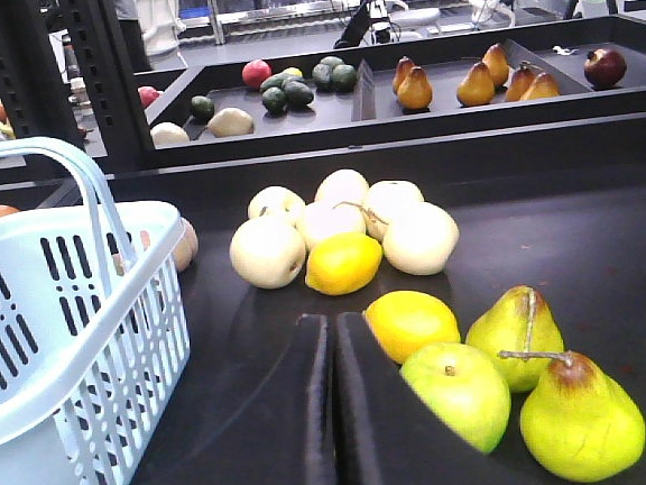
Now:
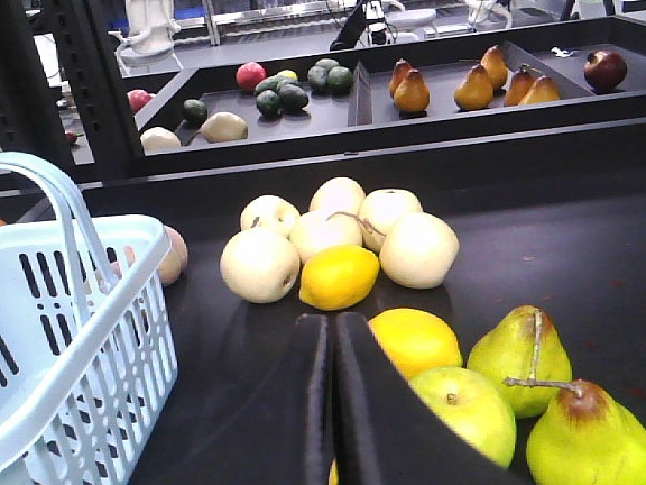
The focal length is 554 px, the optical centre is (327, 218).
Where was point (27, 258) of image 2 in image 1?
[48, 242]
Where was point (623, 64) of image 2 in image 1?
[622, 62]
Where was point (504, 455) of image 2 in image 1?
[498, 421]
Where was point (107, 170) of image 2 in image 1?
[119, 162]
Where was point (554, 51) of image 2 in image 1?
[555, 49]
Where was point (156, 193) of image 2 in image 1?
[166, 185]
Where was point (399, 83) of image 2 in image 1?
[403, 80]
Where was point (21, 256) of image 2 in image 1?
[42, 240]
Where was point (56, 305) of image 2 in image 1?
[75, 288]
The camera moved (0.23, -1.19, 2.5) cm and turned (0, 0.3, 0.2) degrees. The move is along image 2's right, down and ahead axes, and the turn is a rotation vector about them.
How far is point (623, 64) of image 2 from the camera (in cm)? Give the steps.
In image 1: (622, 62)
Lens distortion: small
Without the rotation = (622, 62) rotated by (0, -0.3, -0.2) degrees = (618, 61)
Disparity in x = 618 - 623 = -5 px, too small to triangulate
Depth ~ 110.4 cm
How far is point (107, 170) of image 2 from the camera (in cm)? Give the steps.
In image 1: (119, 162)
Lens distortion: small
Without the rotation = (119, 162) rotated by (0, -0.3, -0.2) degrees = (115, 163)
Disparity in x = 115 - 107 = 8 px, too small to triangulate
Depth ~ 83.7 cm
